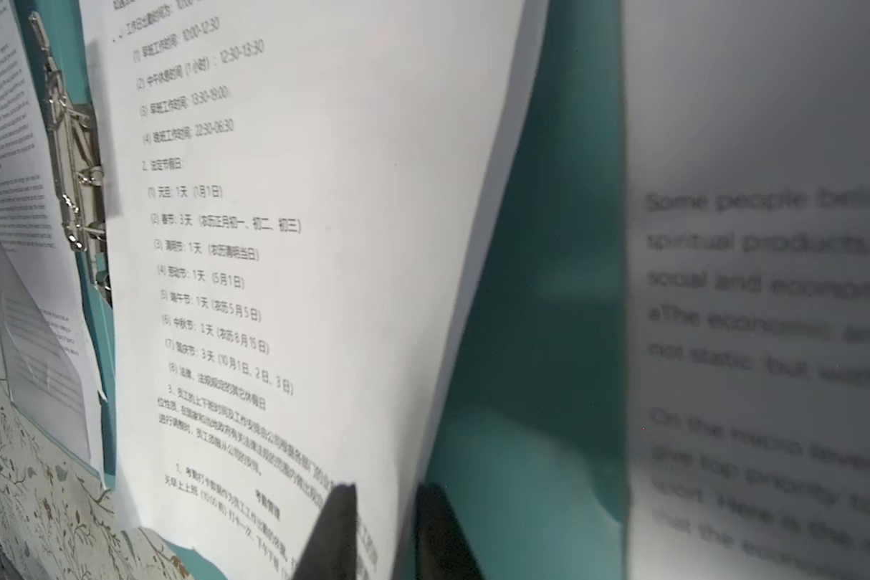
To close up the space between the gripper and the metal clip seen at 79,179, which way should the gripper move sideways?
left
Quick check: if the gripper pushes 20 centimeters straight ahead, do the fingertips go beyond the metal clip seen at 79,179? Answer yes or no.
yes
